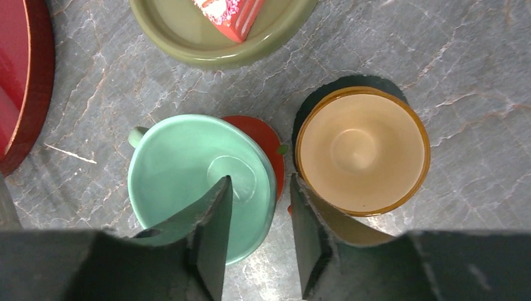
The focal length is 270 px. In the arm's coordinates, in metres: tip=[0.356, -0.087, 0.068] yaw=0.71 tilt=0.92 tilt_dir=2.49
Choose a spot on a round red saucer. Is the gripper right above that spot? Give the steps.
Round red saucer: pixel (253, 126)
Spot straight below the gripper: (261, 181)
Offset right in the image ≈ -0.023 m
Offset up in the image ≈ 0.036 m
Image right, in the arm's axes = (cos(yaw), sin(yaw)) = (cos(0.71), sin(0.71)) = (0.758, 0.652)
Image up, in the arm's axes = (-sin(yaw), cos(yaw)) = (-0.652, 0.758)
Move = offset right × image right + offset up × image up = -0.023 × (0.758, 0.652) + 0.036 × (-0.652, 0.758) = (-0.041, 0.012) m
Target = tip + move = (0.356, -0.087) + (-0.041, 0.012) = (0.315, -0.075) m
Distance to move = √((-0.041)² + 0.012²) = 0.043 m
Lined up (within 0.02 m)? 0.043 ≥ 0.02, so no
